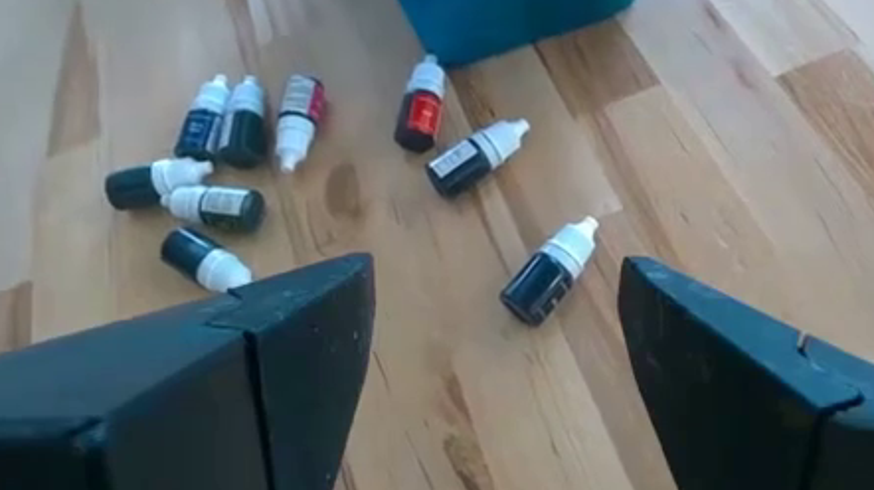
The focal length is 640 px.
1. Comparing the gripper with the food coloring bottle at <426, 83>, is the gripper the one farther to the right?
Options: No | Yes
Yes
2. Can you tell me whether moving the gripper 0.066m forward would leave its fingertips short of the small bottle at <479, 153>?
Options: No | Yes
Yes
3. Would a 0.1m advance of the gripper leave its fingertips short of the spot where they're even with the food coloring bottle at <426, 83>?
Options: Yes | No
Yes
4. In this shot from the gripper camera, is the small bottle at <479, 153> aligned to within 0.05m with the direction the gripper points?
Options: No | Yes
Yes
